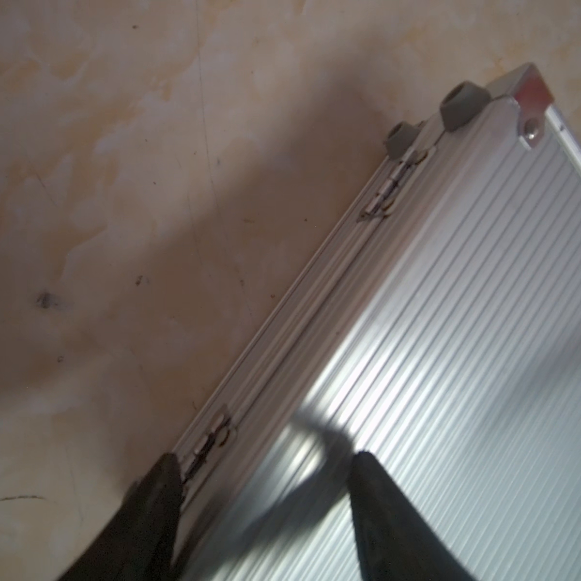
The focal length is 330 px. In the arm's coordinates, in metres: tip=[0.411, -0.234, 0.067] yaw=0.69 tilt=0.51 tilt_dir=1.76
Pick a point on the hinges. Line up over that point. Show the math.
Hinges: pixel (388, 196)
Going straight down, the gripper lands at: (260, 471)
Gap right in the image ~ 0.050 m
Gap up in the image ~ 0.079 m
Image right, in the arm's axes = (cos(yaw), sin(yaw)) = (cos(0.69), sin(0.69)) = (0.771, 0.637)
Image up, in the arm's axes = (-sin(yaw), cos(yaw)) = (-0.637, 0.771)
Move = gap right * image right + gap up * image up = 0.050 * (0.771, 0.637) + 0.079 * (-0.637, 0.771) = (-0.012, 0.093) m
New position = tip + move = (0.411, -0.234) + (-0.012, 0.093) = (0.399, -0.141) m
Length of the move = sqrt((-0.012)**2 + 0.093**2) = 0.094 m
Lined up before moving (within 0.02 m)? 0.094 >= 0.02, so no
